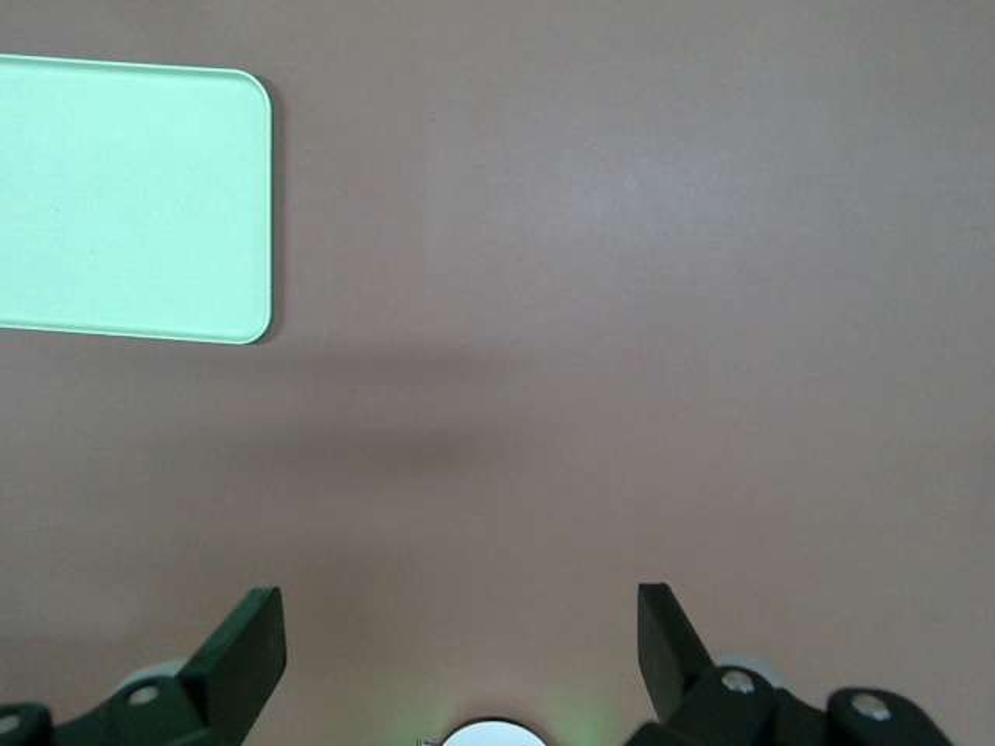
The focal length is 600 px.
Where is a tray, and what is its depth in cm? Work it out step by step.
Pixel: (136, 209)
Edge pixels: (130, 335), (138, 64)
Size in the image = sqrt((138 - 130)^2 + (335 - 64)^2) = 271 px
Real size: about 26.7 cm
Distance = focal length * real size / size in the image = 600 * 26.7 / 271 = 59.1 cm
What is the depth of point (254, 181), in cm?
59.5
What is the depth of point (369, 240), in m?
0.60
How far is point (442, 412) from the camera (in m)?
0.63
